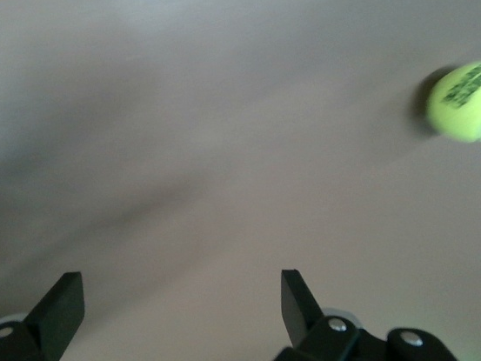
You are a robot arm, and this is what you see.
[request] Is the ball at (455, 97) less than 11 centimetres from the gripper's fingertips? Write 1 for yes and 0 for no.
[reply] 0
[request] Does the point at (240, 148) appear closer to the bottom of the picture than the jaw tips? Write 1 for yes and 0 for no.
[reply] 0
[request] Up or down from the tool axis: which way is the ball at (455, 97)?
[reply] up
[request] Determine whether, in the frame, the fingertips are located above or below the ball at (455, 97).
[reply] below
